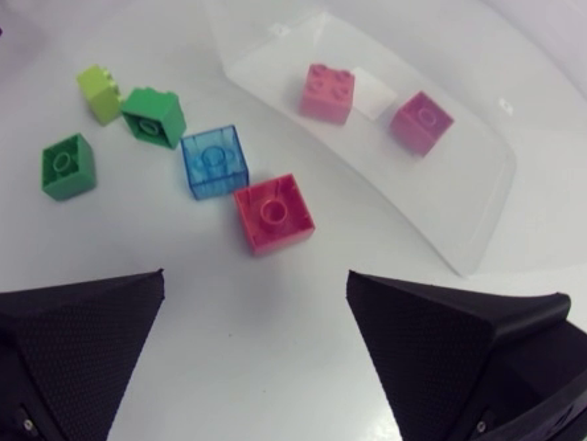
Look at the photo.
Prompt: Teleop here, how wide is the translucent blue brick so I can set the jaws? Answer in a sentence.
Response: The span of the translucent blue brick from edge to edge is 0.031 metres.

